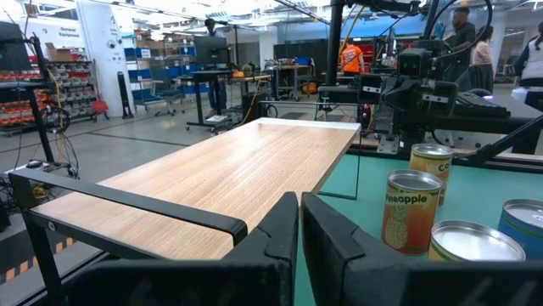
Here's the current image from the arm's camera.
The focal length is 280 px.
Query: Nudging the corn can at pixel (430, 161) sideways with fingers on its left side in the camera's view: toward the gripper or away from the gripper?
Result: away from the gripper
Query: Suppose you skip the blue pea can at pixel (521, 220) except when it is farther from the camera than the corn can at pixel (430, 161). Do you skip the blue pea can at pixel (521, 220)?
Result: yes
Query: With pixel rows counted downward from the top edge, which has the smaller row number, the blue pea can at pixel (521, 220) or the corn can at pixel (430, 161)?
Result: the corn can
